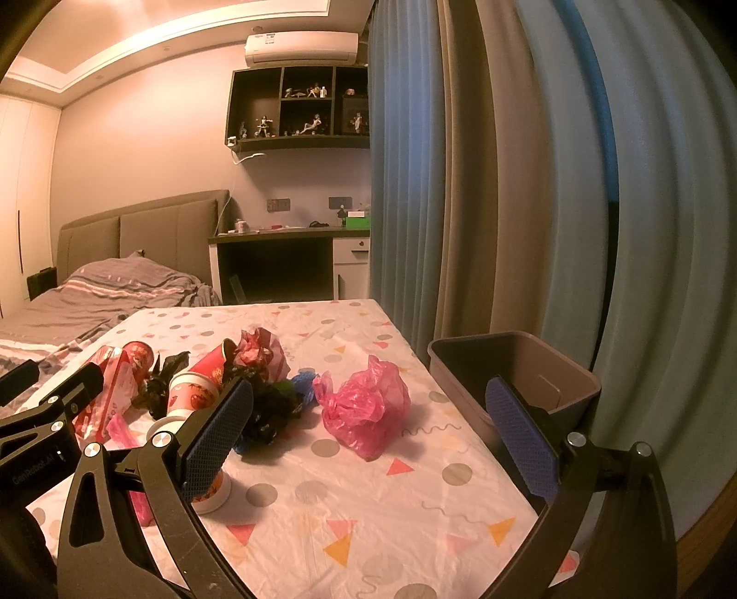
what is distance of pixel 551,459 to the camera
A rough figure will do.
54 mm
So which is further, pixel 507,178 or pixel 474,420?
pixel 507,178
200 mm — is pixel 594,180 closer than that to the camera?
nope
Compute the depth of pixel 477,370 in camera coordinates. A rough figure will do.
500 mm
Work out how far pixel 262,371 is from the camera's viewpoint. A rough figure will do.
322 mm
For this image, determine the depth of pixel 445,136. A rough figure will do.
627 mm
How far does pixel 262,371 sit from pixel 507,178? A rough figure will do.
535 mm
